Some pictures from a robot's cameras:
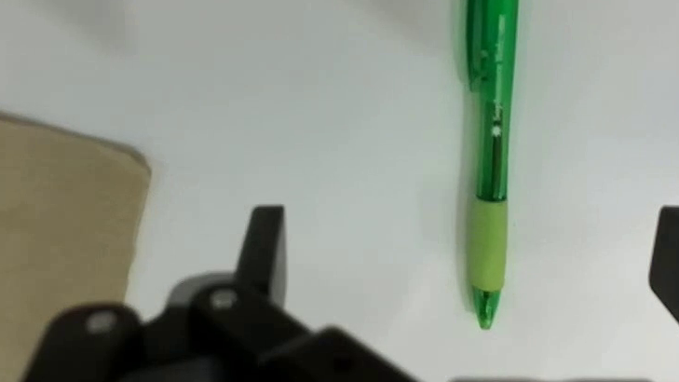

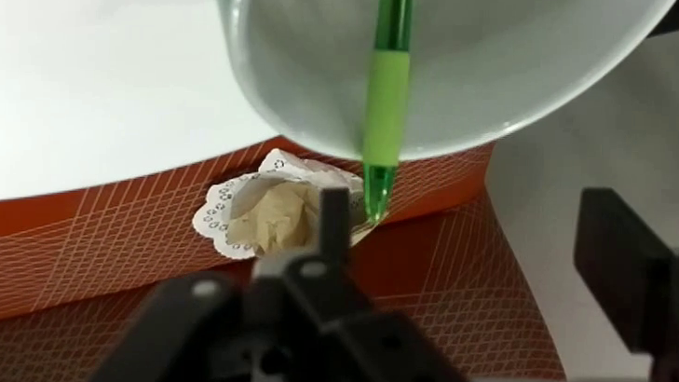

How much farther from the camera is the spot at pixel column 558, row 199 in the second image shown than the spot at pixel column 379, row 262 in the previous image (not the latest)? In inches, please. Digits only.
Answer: 43.3
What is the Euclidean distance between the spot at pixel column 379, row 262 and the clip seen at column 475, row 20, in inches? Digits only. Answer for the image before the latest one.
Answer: 3.5
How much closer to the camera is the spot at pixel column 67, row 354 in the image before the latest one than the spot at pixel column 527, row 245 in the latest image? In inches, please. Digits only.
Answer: 46.7
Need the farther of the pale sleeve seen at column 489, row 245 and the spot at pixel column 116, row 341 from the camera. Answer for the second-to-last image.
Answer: pale sleeve seen at column 489, row 245
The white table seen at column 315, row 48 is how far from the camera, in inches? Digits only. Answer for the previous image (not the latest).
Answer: 8.1
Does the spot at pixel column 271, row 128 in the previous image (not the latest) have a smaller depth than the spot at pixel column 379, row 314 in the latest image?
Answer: No
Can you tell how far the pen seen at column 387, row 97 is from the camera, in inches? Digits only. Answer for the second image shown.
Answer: 7.3
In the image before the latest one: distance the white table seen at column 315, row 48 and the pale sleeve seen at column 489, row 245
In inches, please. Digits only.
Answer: 3.4
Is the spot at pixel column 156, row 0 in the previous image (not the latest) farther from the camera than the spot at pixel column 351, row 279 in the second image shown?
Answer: Yes
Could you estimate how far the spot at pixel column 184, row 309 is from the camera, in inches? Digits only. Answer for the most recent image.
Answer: 4.4
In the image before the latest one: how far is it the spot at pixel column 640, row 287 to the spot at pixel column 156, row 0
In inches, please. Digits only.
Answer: 7.5
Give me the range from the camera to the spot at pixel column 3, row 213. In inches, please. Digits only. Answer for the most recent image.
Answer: 32.5
